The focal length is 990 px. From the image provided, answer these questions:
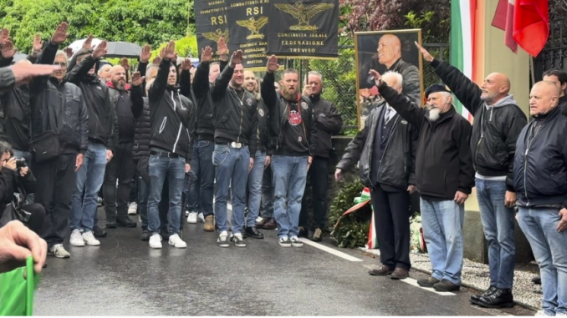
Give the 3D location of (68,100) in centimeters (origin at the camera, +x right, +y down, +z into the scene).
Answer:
(-245, -67, 1130)

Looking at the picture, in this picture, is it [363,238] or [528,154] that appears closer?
[528,154]

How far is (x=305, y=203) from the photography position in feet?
43.7

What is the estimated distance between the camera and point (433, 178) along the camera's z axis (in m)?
9.45

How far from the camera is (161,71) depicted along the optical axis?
38.7ft

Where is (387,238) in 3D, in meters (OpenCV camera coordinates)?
(1.09, 0.83, 10.39)

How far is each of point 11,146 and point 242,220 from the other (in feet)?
10.8

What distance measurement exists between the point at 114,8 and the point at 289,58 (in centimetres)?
2860

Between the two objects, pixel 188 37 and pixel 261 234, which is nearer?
pixel 261 234

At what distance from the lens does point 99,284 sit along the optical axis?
9344 millimetres

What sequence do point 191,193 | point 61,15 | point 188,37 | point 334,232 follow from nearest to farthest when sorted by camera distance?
1. point 334,232
2. point 191,193
3. point 188,37
4. point 61,15

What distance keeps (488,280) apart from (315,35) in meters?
5.47

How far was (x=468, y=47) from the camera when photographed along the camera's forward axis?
11289 millimetres

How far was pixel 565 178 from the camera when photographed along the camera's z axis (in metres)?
7.58

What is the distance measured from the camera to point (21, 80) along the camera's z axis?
294 cm

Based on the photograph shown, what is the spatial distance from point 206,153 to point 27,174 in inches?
157

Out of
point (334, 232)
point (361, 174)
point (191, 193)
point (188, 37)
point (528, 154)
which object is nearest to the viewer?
point (528, 154)

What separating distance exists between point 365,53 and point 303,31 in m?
1.19

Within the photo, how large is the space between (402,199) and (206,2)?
7.11m

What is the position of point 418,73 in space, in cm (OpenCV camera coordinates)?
(175, -111, 1284)

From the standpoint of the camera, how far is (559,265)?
7.55 m

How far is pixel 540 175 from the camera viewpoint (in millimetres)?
7656

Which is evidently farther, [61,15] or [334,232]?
[61,15]
